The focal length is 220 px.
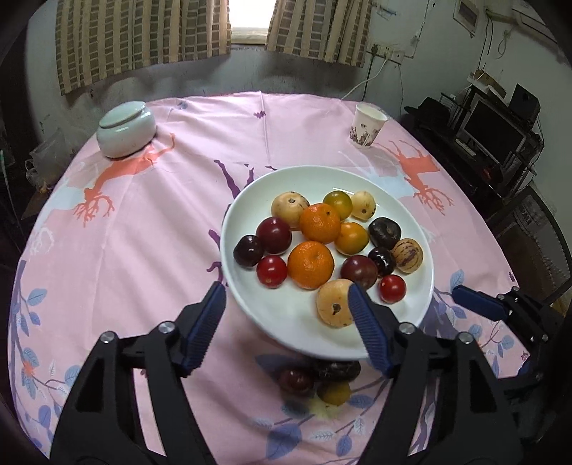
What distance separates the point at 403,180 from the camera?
1.233 feet

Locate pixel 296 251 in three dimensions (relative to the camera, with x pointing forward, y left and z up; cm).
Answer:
(20.9, -1.1, -2.4)

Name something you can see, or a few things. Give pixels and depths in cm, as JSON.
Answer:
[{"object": "white plate", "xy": [250, 304], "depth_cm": 18.5}, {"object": "desk", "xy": [143, 233], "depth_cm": 24.4}, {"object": "tan fruit", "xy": [334, 304], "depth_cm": 18.8}]

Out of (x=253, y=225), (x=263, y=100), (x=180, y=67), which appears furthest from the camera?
(x=180, y=67)

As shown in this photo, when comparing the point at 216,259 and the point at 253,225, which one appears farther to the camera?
the point at 253,225

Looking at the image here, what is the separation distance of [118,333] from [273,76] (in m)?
1.135

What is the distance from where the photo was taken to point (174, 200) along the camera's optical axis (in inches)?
10.97

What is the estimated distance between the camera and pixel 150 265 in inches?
8.64

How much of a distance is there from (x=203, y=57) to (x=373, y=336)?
3.359ft

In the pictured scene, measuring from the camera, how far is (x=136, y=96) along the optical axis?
2.507 feet

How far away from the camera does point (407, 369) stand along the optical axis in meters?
0.052

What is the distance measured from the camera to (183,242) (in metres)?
0.246

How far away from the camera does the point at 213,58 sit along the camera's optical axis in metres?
0.758

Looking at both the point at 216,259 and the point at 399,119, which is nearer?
the point at 216,259

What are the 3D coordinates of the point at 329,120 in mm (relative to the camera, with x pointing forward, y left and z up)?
(500, -110, 269)

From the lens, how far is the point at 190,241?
0.246 m

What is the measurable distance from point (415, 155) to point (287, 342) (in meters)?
0.497

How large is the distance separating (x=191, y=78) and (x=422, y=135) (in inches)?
49.26
